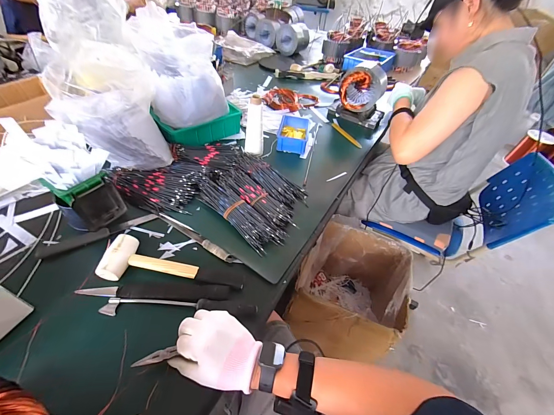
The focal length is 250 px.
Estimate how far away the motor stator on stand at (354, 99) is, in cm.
93.4
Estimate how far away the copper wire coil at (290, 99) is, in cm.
105.8
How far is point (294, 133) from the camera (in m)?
0.821
